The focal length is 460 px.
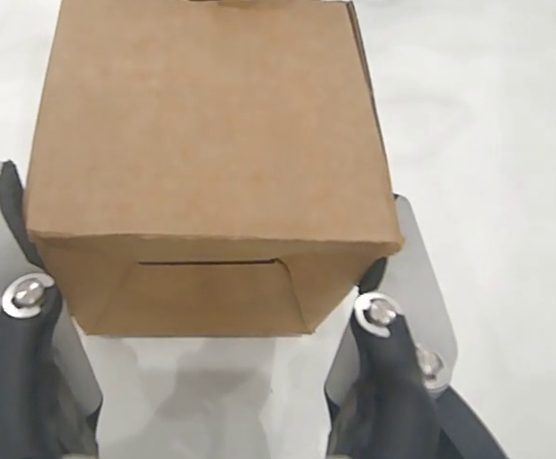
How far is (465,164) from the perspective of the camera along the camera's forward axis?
227 mm

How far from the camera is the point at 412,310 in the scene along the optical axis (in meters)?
0.10

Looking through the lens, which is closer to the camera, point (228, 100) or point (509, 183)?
point (228, 100)

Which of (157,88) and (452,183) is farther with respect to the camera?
(452,183)

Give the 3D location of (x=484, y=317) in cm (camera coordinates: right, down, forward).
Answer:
(8.0, 3.4, 19.1)

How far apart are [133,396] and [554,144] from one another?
0.23 m

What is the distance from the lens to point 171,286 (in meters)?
0.11

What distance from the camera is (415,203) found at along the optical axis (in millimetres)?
211

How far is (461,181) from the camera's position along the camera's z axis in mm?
222

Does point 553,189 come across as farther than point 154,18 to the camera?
Yes

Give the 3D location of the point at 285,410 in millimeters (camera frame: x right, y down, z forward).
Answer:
(2, 61, 160)

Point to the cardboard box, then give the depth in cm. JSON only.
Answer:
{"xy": [211, 136], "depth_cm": 10.2}

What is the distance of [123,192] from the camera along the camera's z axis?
0.09 metres

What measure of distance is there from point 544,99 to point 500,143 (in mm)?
49

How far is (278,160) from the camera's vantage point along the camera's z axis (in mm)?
102

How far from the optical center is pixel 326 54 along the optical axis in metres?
0.12

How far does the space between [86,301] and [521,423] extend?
0.510 ft

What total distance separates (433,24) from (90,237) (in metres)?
0.26
